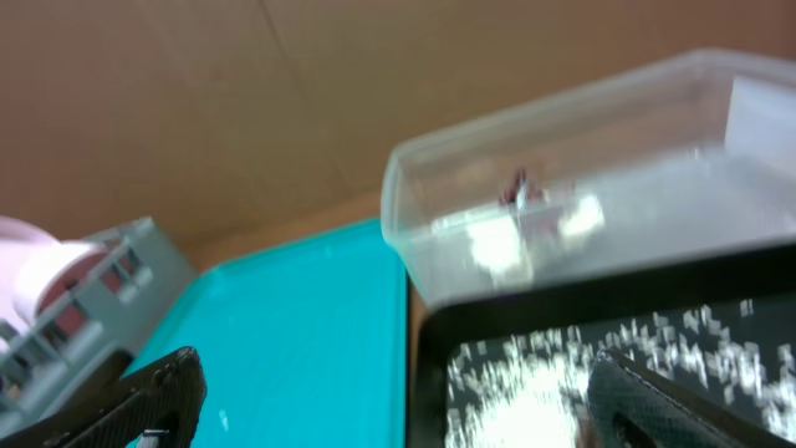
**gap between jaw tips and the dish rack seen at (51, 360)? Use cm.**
44.8 cm.

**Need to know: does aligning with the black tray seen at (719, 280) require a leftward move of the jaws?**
No.

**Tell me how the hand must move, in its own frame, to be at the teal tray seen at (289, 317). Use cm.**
11.2 cm to the left, then 19.5 cm down, then 27.0 cm forward.

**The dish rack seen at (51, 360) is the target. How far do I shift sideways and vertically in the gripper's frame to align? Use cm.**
33.0 cm to the left, then 20.8 cm down.

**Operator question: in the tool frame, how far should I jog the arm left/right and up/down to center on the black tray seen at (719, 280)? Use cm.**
21.0 cm to the right, then 7.1 cm down.

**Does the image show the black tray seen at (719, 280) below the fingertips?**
No.

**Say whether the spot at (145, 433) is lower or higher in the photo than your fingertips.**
Lower.

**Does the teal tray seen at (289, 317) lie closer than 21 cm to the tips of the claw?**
No.

